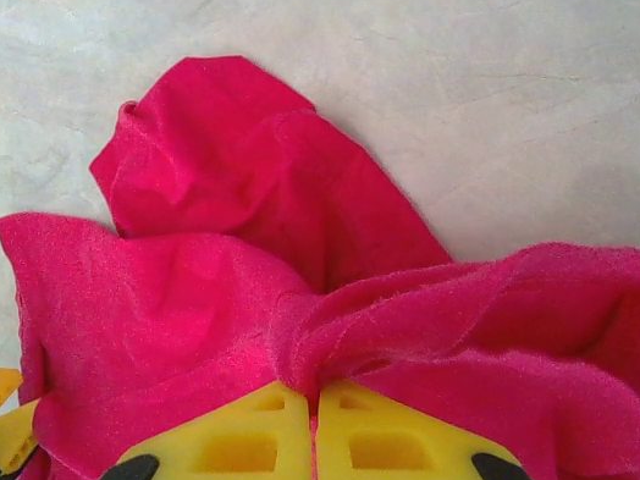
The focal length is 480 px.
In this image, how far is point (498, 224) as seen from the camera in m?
0.255

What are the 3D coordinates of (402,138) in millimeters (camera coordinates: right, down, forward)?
(47, -58, 276)

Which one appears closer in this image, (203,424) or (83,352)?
(203,424)

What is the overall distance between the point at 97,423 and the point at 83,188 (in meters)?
0.205

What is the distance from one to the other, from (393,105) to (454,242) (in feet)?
0.281

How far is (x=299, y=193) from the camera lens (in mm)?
295

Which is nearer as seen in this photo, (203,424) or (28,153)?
(203,424)

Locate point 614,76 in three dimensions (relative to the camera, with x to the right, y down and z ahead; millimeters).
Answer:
(137, -76, 223)

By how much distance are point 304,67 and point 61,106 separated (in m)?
0.264

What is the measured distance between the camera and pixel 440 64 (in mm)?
261

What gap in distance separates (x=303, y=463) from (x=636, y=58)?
241mm

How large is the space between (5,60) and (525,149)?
1.647ft

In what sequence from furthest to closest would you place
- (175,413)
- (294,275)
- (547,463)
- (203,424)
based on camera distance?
(175,413)
(294,275)
(547,463)
(203,424)

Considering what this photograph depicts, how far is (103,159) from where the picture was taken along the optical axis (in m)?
0.398

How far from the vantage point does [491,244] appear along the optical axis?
258 mm

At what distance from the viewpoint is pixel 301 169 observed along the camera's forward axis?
293 mm

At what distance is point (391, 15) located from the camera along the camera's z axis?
0.890 ft

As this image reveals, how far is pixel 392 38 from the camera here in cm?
27.2

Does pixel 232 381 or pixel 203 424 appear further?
pixel 232 381

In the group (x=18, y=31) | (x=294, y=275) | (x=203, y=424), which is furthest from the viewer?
(x=18, y=31)

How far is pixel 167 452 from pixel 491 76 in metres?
0.243

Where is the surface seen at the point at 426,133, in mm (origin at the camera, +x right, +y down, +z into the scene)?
(60, -60, 269)

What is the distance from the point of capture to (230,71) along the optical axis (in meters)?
0.322
